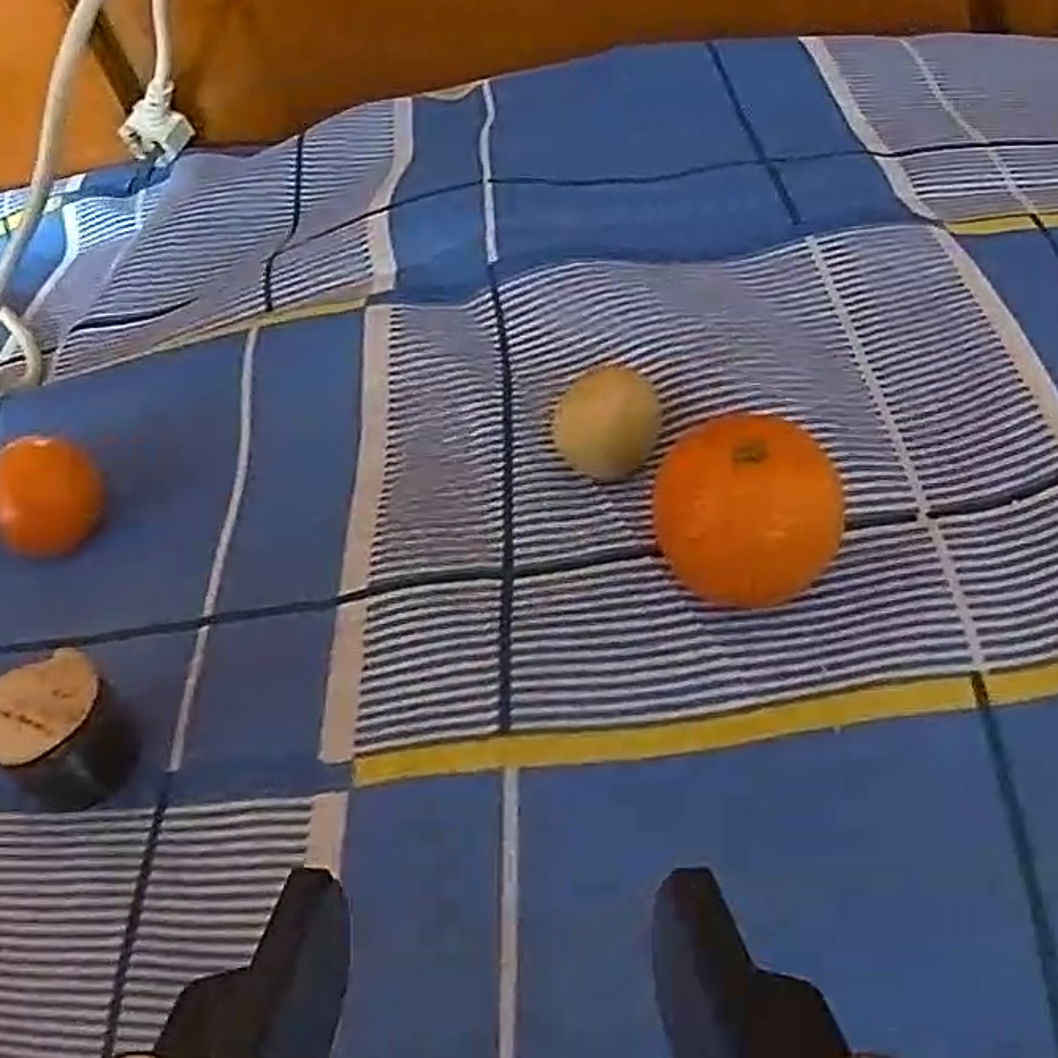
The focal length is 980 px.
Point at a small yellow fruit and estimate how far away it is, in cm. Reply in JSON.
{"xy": [612, 411], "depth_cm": 21.8}
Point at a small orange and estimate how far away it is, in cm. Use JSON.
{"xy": [743, 490], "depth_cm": 17.8}
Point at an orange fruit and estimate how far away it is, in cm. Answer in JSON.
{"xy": [40, 490], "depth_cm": 24.9}
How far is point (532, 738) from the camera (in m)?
0.191
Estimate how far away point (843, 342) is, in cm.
23.6
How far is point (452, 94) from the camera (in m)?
0.364
